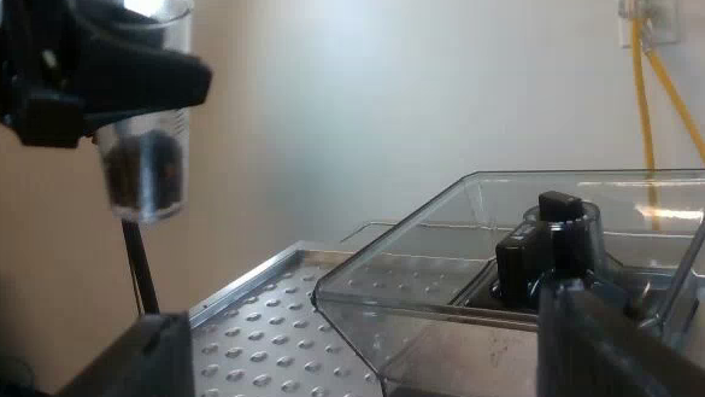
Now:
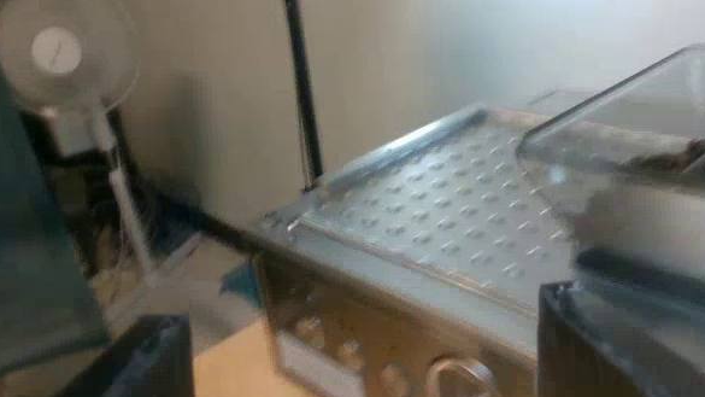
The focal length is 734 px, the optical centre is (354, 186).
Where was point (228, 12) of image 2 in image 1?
[50, 174]
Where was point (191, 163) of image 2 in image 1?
[19, 338]
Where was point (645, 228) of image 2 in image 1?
[442, 360]
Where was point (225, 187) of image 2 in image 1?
[61, 359]
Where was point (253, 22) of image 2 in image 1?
[78, 181]
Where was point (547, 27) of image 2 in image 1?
[368, 159]
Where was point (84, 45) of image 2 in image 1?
out of view
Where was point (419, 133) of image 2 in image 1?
[235, 284]
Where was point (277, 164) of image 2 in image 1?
[117, 326]
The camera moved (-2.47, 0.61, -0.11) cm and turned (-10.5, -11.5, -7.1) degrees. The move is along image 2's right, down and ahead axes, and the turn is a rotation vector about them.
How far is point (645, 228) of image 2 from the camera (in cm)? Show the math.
Match in image 1: (442, 360)
Lens distortion: small
Without the rotation = (442, 360) rotated by (10.5, 11.5, 7.1) degrees = (578, 245)
Disparity in x = 578 - 645 = -67 px
Pixels from centre = 578 - 354 = 224 px
Depth = (focal length * move right - pixels from centre * move ahead) / disparity = (734 * (-2.47) - 224 * (-0.11)) / (-67) = (-1812.98 - (-24.64)) / (-67) = -1788.34 / (-67) = 26.7 cm
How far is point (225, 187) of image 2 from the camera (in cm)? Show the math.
Match in image 1: (61, 359)
Lens distortion: small
Without the rotation = (61, 359) rotated by (10.5, 11.5, 7.1) degrees = (216, 190)
Disparity in x = 216 - 225 = -9 px, too small to triangulate
Depth by eye: about 248.0 cm
